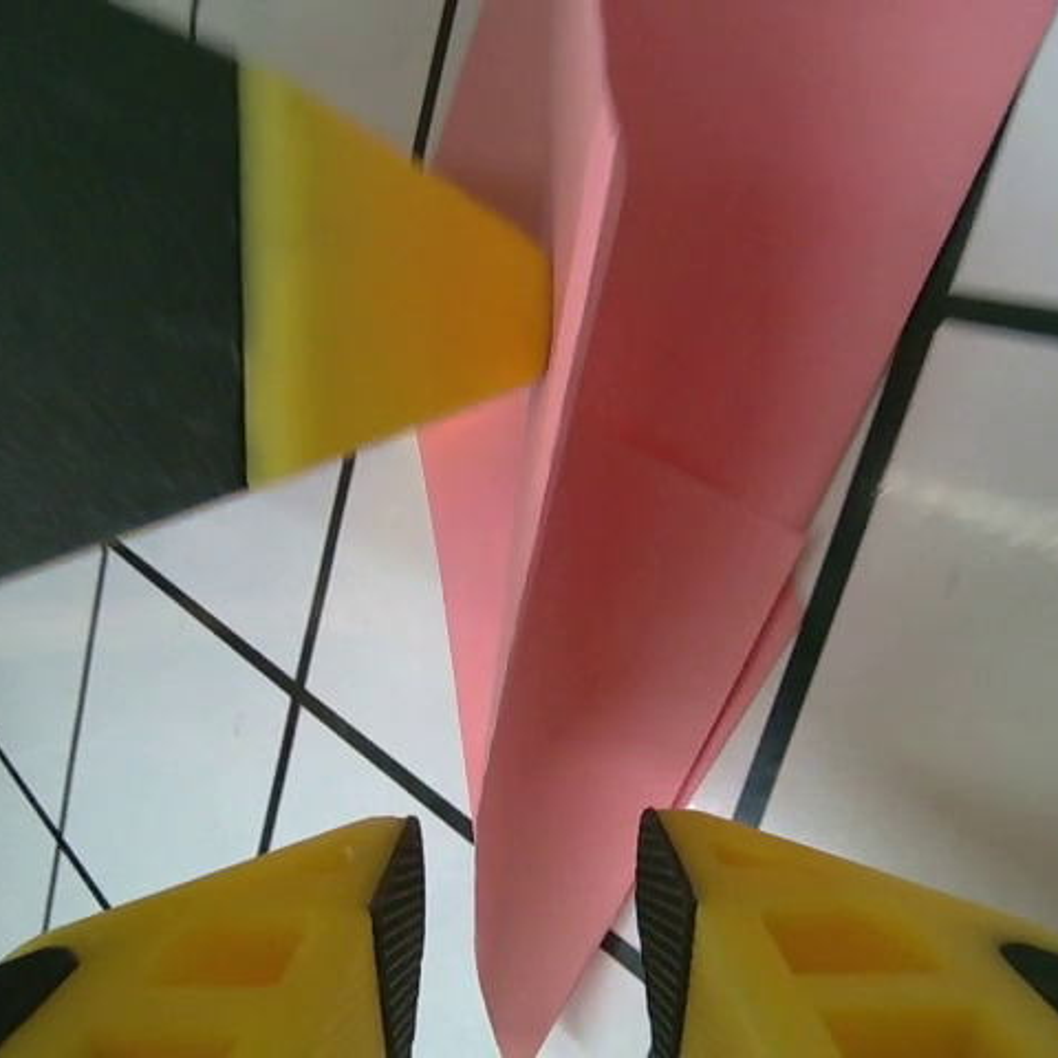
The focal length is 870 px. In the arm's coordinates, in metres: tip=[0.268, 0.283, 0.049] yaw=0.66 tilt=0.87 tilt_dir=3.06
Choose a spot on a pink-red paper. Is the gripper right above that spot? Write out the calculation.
Pink-red paper: pixel (741, 175)
Spot straight below the gripper: (712, 798)
Offset right in the picture ≈ 0.011 m
Offset up in the picture ≈ 0.085 m
Picture right, in the arm's axes = (cos(yaw), sin(yaw)) = (cos(0.66), sin(0.66)) = (0.790, 0.613)
Picture up, in the arm's axes = (-sin(yaw), cos(yaw)) = (-0.613, 0.790)
Move = offset right * picture right + offset up * picture up = 0.011 * (0.790, 0.613) + 0.085 * (-0.613, 0.790) = (-0.043, 0.074) m
New position = tip + move = (0.268, 0.283) + (-0.043, 0.074) = (0.225, 0.357) m
Length of the move = sqrt((-0.043)^2 + 0.074^2) = 0.086 m
Lined up (within 0.02 m)? 0.086 >= 0.02, so no
